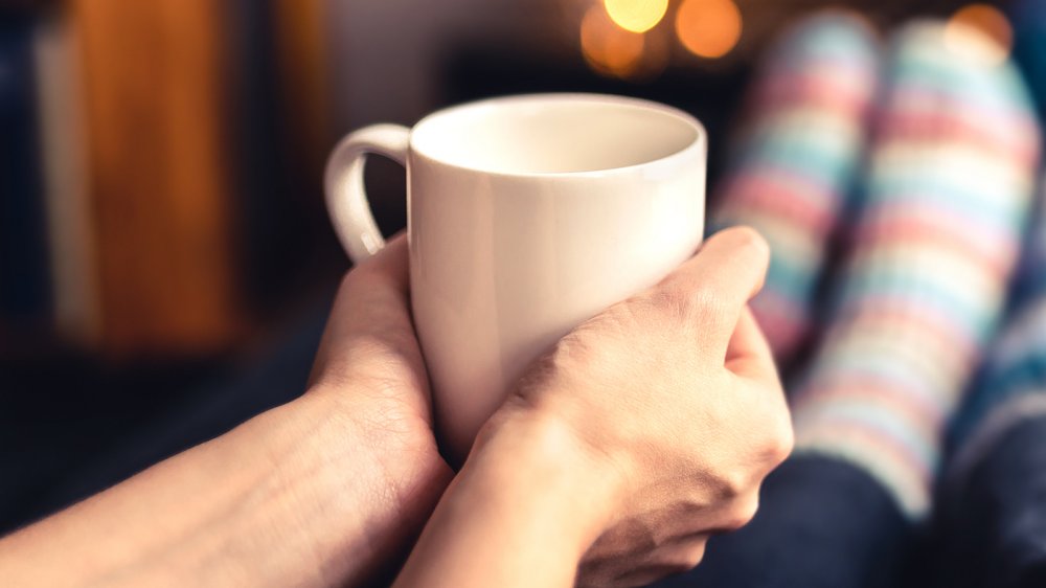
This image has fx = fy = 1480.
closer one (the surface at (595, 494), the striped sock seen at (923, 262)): The surface at (595, 494)
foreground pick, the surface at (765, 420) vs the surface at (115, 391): The surface at (765, 420)
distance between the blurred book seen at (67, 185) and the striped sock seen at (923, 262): 25.2 inches
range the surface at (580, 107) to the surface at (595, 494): 5.5 inches
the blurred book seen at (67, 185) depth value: 43.2 inches
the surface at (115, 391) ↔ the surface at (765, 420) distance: 29.9 inches
